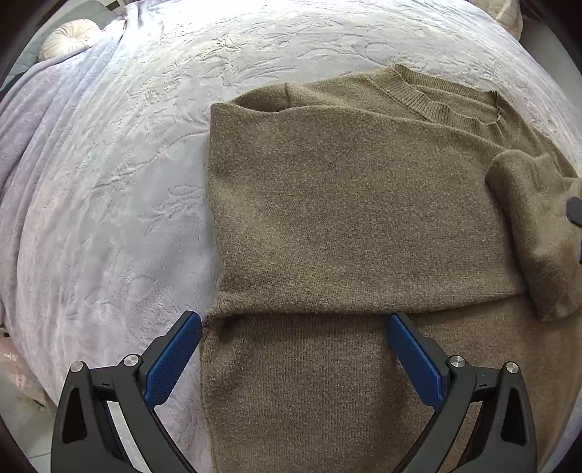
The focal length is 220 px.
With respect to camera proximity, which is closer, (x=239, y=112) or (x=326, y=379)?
(x=326, y=379)

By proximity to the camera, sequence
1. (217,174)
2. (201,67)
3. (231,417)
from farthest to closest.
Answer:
1. (201,67)
2. (217,174)
3. (231,417)

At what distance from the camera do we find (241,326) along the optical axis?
0.123 meters

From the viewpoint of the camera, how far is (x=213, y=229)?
0.477 feet

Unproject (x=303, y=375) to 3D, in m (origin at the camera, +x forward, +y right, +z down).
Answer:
(0.112, 0.006, 0.073)

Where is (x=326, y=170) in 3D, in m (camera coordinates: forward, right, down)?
(0.138, 0.022, -0.049)

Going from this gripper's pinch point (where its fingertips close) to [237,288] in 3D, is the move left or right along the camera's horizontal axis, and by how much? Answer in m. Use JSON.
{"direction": "left", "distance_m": 0.031}

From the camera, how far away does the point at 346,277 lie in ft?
0.397

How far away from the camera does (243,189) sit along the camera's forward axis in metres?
0.145

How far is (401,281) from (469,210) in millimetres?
77

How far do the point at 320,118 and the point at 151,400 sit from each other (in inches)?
7.13

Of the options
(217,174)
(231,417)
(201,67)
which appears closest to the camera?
(231,417)

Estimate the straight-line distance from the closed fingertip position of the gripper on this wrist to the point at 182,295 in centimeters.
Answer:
7.7

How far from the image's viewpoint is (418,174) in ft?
0.420

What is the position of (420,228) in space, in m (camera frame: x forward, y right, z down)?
(0.122, 0.079, -0.011)

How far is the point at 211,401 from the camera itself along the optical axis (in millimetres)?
108

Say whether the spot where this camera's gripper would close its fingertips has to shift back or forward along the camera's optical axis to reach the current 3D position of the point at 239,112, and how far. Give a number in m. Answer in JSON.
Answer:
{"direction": "forward", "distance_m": 0.026}

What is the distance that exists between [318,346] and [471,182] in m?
0.157

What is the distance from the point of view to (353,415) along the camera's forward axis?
10.0 cm

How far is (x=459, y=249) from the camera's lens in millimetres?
116

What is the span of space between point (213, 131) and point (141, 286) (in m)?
0.137

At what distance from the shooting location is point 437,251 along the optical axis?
0.387 feet

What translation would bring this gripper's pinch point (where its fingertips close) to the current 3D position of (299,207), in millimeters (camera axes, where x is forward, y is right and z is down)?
(6, 4, -58)

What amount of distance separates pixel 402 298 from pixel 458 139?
135 millimetres

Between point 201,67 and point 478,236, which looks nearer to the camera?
point 478,236

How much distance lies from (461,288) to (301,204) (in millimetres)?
115
